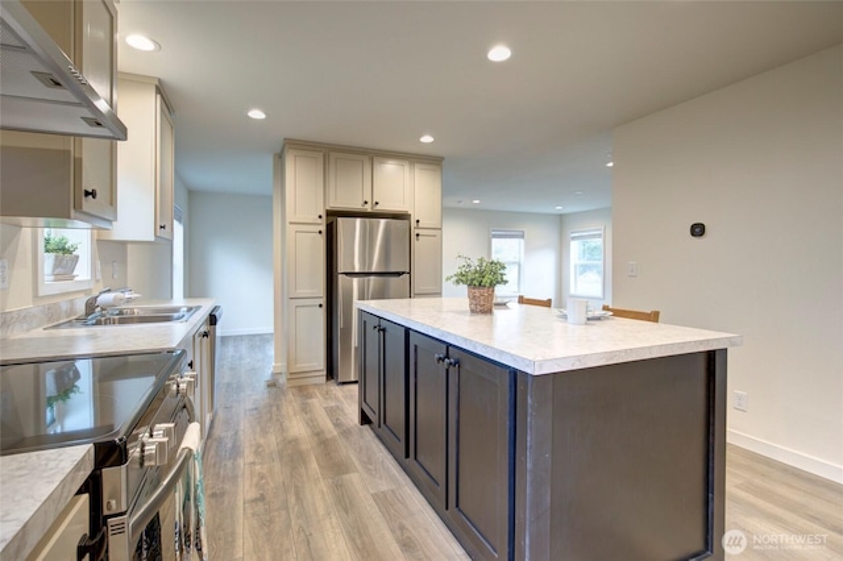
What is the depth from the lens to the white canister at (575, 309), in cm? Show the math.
Edges: (577, 298), (577, 324)
True size parallel to the image plane ≈ 12.2 cm
Size in the image = 324 − 298 = 26 px
Focal length ≈ 410 px
Depth = focal length × true size ÷ size in the image = 410 × 12.2 ÷ 26 = 192.4 cm
